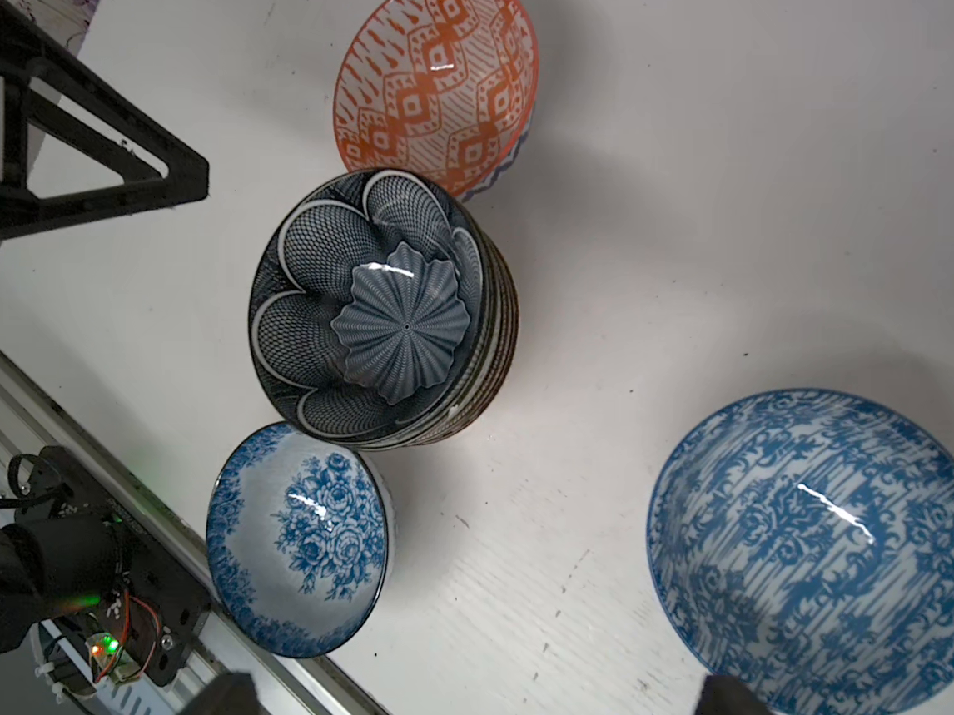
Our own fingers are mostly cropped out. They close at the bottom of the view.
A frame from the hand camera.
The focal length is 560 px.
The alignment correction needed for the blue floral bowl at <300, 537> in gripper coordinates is 0.10 metres left and 0.15 metres down.
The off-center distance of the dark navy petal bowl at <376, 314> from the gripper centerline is 0.04 metres left.
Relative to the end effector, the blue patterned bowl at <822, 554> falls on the right.
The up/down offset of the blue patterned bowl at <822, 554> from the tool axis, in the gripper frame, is 0.09 metres down.
